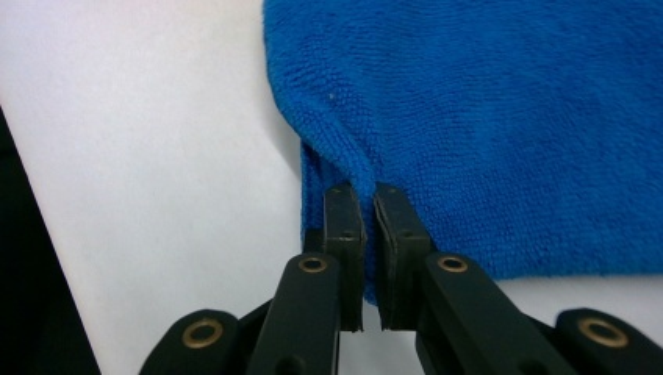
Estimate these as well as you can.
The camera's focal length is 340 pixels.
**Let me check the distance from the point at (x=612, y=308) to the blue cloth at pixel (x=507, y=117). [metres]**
0.060 m

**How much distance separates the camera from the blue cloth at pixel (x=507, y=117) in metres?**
Roughly 0.105 m from the viewpoint.

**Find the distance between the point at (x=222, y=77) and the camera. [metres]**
Around 0.149 m.

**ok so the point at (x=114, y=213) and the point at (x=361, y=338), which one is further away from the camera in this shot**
The point at (x=114, y=213), I'd say.

